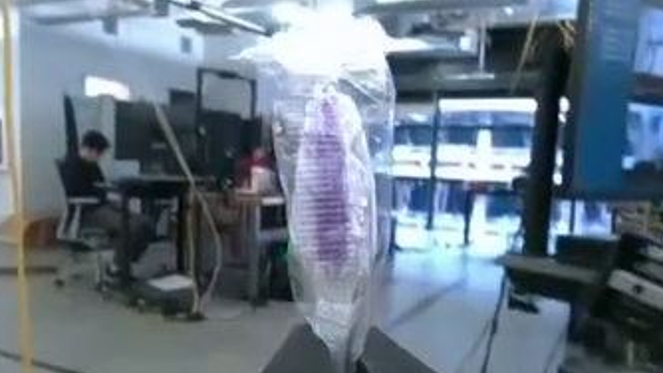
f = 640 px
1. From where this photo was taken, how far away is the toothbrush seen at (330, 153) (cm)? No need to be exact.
10 centimetres
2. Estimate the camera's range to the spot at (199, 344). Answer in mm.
3908 millimetres
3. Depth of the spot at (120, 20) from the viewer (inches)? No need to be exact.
238 inches
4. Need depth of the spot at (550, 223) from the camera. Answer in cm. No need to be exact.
119 centimetres
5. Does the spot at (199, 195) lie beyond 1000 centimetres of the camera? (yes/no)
no
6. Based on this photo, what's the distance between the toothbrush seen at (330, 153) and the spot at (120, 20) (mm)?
6473 millimetres
